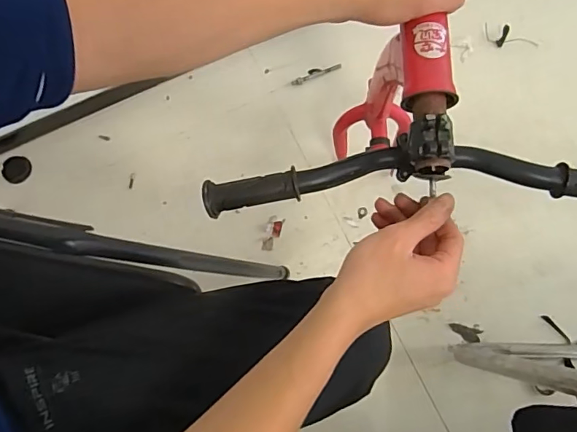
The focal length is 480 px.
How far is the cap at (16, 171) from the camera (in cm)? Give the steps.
Opposite edges: (1, 170), (32, 170)
True size ≈ 6.2 cm
Size in the image = 32 - 1 = 31 px
Depth = focal length · true size / size in the image = 480 · 6.2 / 31 = 96.0 cm
